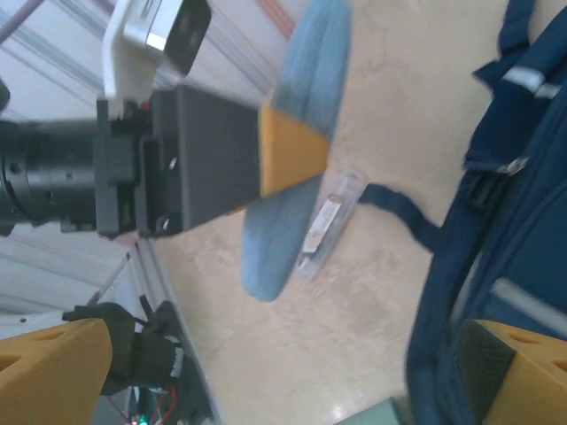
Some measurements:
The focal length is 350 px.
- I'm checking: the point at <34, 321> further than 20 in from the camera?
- No
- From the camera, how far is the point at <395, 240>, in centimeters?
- 34.4 cm
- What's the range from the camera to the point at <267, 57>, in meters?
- 0.640 m
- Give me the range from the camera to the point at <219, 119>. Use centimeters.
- 13.5 cm
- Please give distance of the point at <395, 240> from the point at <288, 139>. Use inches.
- 9.3 in
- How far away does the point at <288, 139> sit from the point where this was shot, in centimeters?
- 14.2 cm
